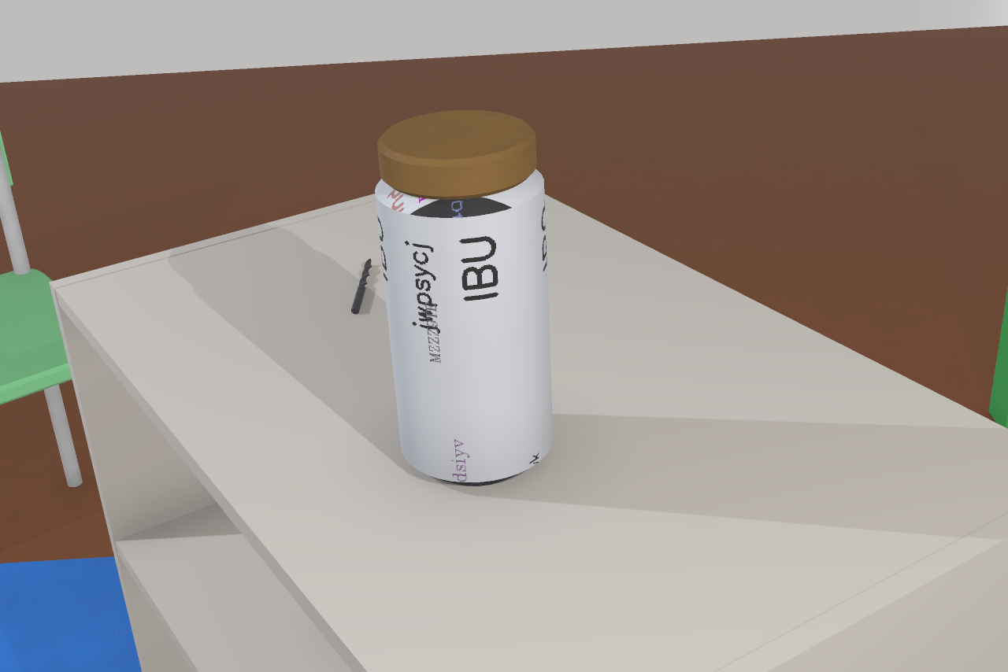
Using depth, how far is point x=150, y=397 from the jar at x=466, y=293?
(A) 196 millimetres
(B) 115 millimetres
(A)
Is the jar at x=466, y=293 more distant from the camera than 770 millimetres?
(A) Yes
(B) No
(B)
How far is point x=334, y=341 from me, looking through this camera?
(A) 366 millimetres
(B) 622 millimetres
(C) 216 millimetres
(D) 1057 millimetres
(B)
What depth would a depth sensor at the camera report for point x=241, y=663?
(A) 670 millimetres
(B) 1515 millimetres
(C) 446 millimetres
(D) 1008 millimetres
(A)
